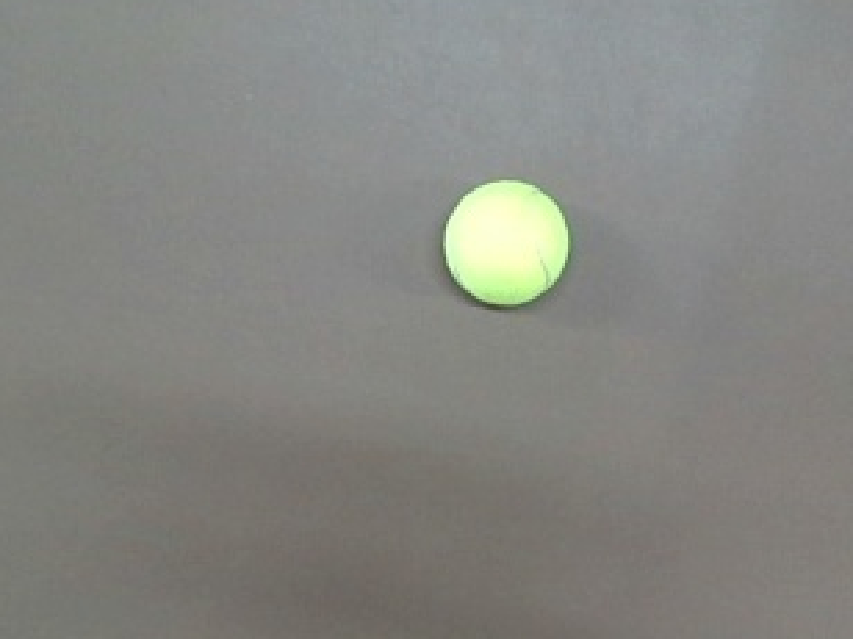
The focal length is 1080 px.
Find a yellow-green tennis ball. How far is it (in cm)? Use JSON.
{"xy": [508, 247], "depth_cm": 55.7}
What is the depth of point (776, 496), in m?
0.647
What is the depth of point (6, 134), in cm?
59.6
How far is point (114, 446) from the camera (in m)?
0.633
